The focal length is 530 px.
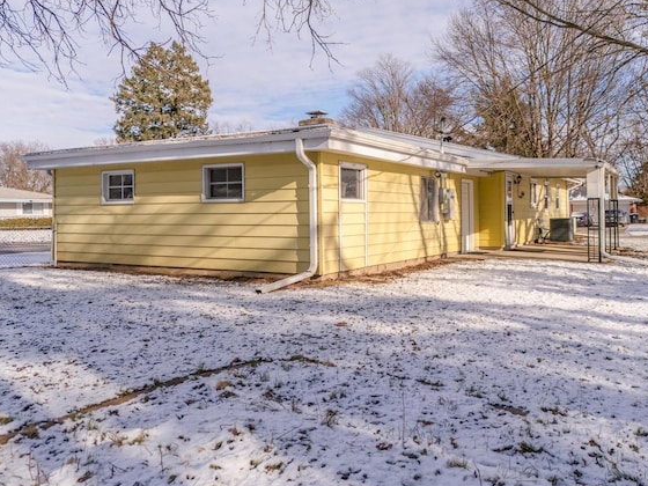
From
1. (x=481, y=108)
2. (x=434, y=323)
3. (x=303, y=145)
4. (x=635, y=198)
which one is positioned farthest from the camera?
(x=635, y=198)

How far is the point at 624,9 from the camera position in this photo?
6.55 m

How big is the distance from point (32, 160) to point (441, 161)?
9.54 meters

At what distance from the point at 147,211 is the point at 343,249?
436 cm

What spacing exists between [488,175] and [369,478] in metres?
13.8

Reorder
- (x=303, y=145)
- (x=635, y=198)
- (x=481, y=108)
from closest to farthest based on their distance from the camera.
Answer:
(x=303, y=145)
(x=481, y=108)
(x=635, y=198)

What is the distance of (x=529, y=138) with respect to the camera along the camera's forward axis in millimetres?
25546

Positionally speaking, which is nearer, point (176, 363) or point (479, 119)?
point (176, 363)

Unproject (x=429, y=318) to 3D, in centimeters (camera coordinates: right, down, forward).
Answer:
(126, 90, 632)

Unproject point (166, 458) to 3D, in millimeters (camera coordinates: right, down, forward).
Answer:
(-851, 1163, 2884)

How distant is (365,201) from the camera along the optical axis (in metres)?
10.2

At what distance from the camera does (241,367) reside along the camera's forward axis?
446cm

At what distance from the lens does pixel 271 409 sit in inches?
140

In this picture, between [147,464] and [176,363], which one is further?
[176,363]

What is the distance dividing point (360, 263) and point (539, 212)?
37.7 feet

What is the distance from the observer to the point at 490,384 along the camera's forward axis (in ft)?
13.2

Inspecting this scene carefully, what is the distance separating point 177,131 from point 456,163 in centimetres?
2735

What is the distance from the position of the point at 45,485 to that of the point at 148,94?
3416 cm

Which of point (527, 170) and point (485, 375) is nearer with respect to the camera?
point (485, 375)

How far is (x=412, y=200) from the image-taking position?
1200cm

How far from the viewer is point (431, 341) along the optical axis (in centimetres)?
528

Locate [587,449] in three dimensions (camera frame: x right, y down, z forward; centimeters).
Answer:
(148, 116, 298)

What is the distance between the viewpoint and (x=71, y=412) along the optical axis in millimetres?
3563
